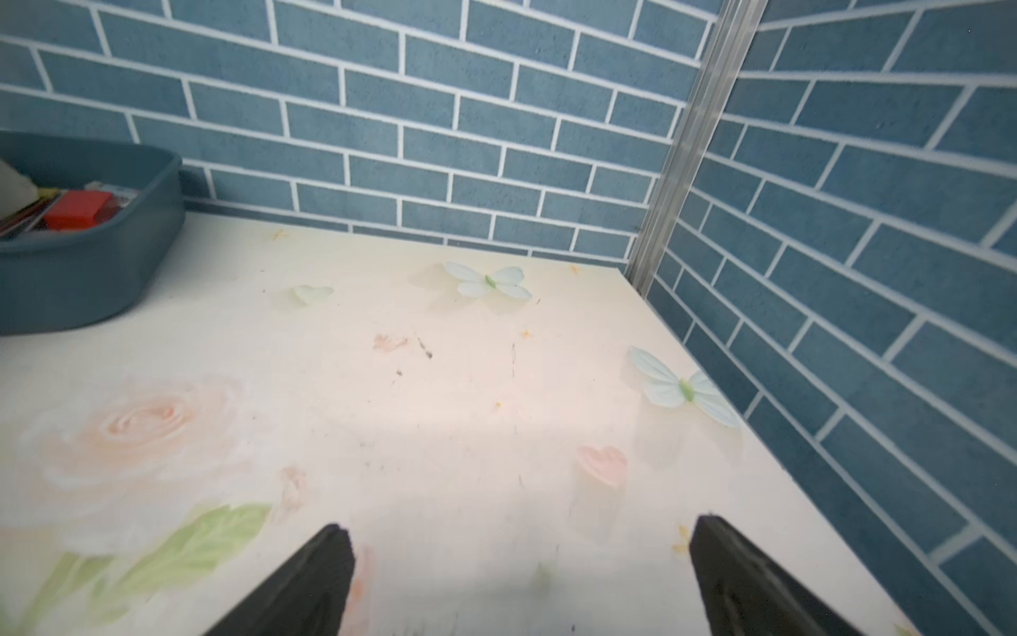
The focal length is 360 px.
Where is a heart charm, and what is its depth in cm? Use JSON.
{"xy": [605, 465], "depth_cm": 25.0}
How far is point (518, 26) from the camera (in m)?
0.395
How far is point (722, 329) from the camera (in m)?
0.430
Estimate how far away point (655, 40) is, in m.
0.425
